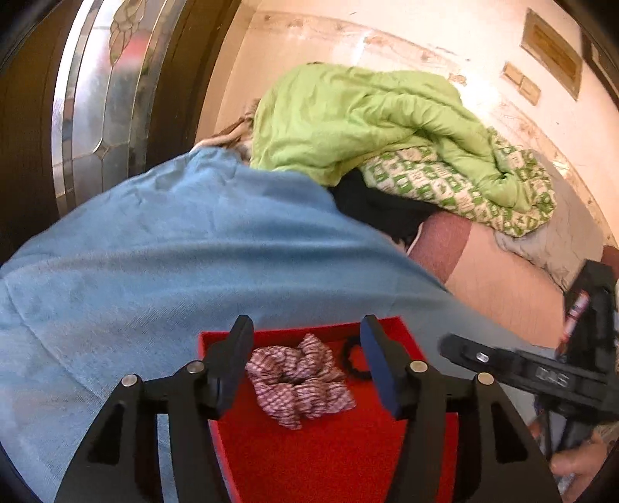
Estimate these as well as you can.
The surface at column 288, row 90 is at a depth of 470 millimetres.
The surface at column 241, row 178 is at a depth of 424 millimetres.
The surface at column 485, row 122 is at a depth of 499 millimetres.
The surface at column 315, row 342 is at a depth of 203 millimetres.
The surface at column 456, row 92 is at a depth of 457 millimetres.
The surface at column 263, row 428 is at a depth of 151 millimetres.
